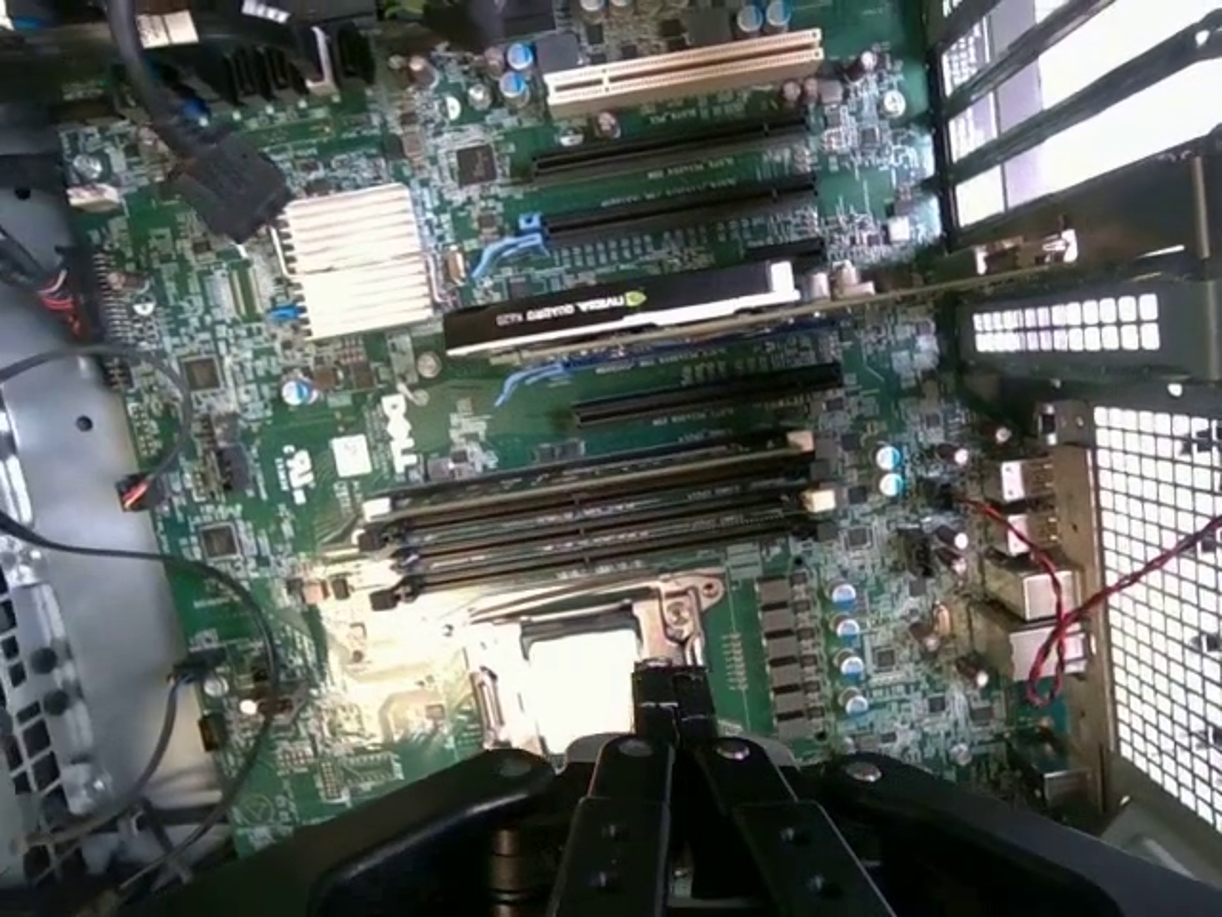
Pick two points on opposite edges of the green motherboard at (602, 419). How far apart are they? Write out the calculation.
True span ≈ 27.0 cm
Edge pixels: (163, 486), (939, 368)
Apparent span = √((939 − 163)² + (486 − 368)²) = 785 px
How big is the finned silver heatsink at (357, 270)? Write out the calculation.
True span ≈ 4.4 cm
Edge pixels: (344, 193), (368, 331)
Apparent span = √((368 − 344)² + (331 − 193)²) = 140 px
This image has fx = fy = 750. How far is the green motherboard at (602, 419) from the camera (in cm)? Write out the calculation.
Depth = focal length × true span ÷ apparent span = 750 × 27.0 ÷ 785 = 25.8 cm
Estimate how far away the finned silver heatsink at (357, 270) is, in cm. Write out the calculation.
Depth = focal length × true span ÷ apparent span = 750 × 4.4 ÷ 140 = 23.6 cm
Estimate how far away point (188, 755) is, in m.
0.290
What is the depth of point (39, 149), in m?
0.247
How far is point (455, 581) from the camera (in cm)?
26.1
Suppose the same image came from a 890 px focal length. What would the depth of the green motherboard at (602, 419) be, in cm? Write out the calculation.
Depth = focal length × true span ÷ apparent span = 890 × 27.0 ÷ 785 = 30.6 cm
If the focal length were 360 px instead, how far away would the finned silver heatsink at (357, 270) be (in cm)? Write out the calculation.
Depth = focal length × true span ÷ apparent span = 360 × 4.4 ÷ 140 = 11.3 cm
